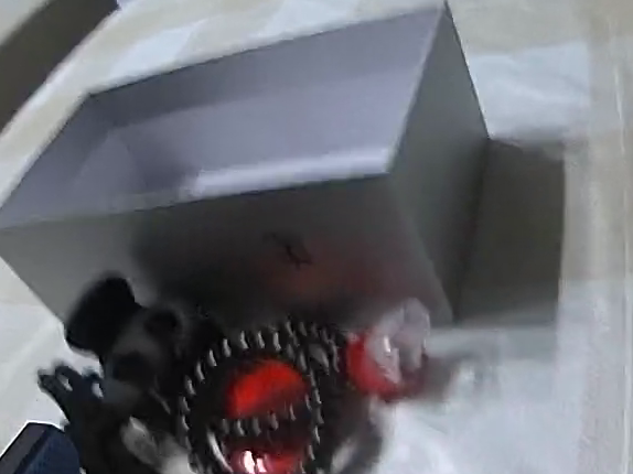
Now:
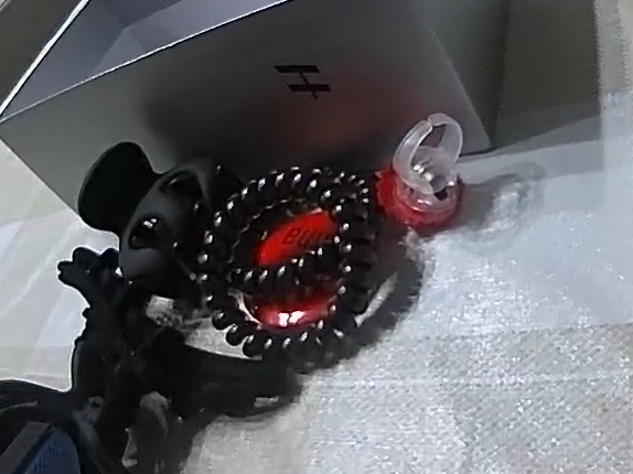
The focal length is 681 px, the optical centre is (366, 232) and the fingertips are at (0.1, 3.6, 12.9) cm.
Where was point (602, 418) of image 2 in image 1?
out of view
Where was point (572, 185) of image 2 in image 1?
[525, 372]
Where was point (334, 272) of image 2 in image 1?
[303, 433]
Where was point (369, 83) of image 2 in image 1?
[349, 261]
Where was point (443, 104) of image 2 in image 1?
[416, 288]
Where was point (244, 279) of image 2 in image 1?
[219, 427]
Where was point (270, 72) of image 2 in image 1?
[257, 237]
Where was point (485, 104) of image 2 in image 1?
[453, 277]
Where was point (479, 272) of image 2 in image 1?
[433, 446]
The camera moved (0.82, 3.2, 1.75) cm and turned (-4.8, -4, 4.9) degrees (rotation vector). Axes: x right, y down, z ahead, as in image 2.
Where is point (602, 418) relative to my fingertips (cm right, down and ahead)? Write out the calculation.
Match in image 1: out of view, so can't triangulate
Depth ≈ 12.9 cm
Right of the camera ≈ 4.8 cm
Down from the camera ≈ 3.8 cm
From the fingertips = (right, down, depth) − fingertips = (4.8, 3.8, 12.9) − (0.1, 3.6, 12.9) = (4.7, 0.2, 0.0) cm
Between the fingers? maybe
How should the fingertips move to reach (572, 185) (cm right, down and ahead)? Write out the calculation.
Match in image 1: (525, 372)
Lens distortion: small
With the camera's turn undone = (525, 372) rotated by (4.8, 4, -4.9) degrees = (583, 299)
Parallax in y = 299 − 185 = 114 px
Pixels from centre = 299 − 232 = 67 px
Depth = (focal length × move down − pixels from centre × move ahead) / parallax = (681 × 3.2 − 67 × 1.75) / 114 = (2179.2 − 117.25) / 114 = 2061.95 / 114 = 18.1 cm
Right of the camera ≈ 5.7 cm
Down from the camera ≈ -1.3 cm
From the fingertips = (right, down, depth) − fingertips = (5.7, -1.3, 18.1) − (0.1, 3.6, 12.9) = (5.6, -4.9, 5.2) cm
Between the fingers? no
